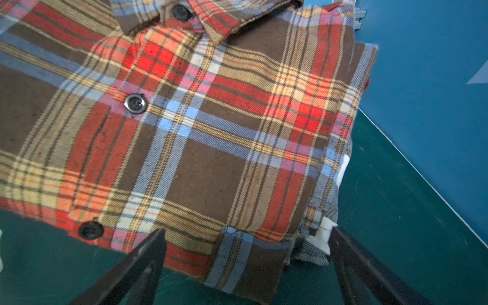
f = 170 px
Q: need to line the fingers up with the plaid shirt at 211,132, which way, left or right?
A: left
